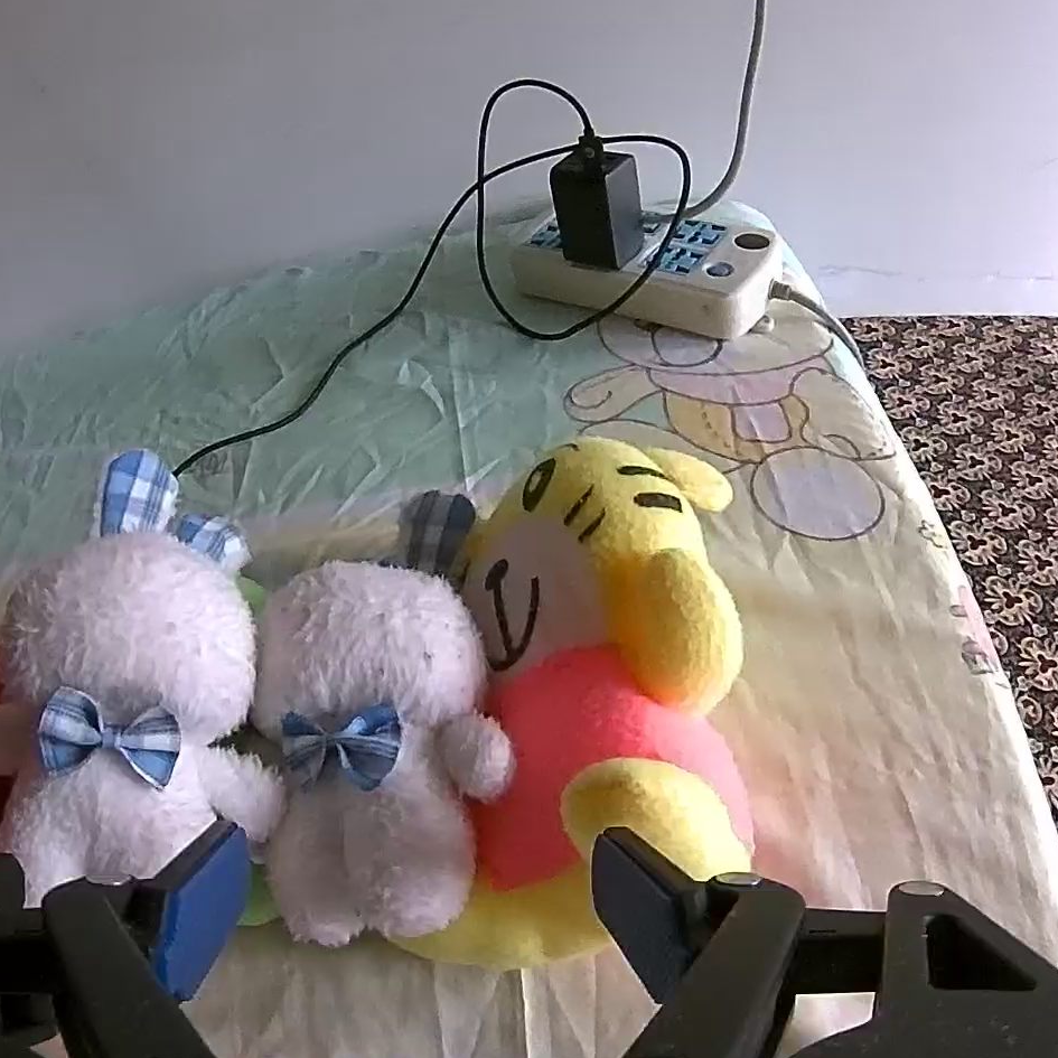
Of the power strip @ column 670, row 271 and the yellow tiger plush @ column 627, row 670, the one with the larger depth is the power strip.
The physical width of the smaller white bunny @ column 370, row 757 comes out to 6.7 centimetres.
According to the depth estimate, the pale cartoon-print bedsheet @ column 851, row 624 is 31.1 centimetres from the camera.
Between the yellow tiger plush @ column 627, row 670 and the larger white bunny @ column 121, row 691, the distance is 14.0 centimetres.
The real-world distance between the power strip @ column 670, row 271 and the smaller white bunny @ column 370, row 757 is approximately 35.6 centimetres.
